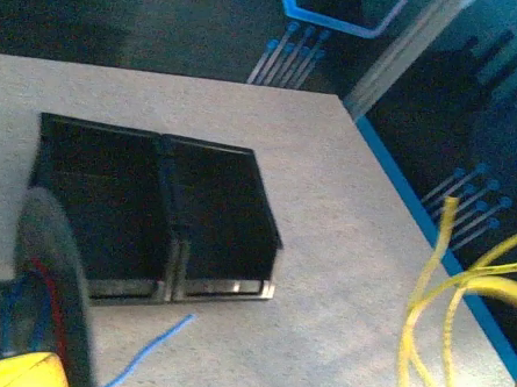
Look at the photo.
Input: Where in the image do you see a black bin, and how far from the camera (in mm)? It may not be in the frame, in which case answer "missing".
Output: 160,210, 442mm
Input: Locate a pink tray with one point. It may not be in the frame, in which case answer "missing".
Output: missing
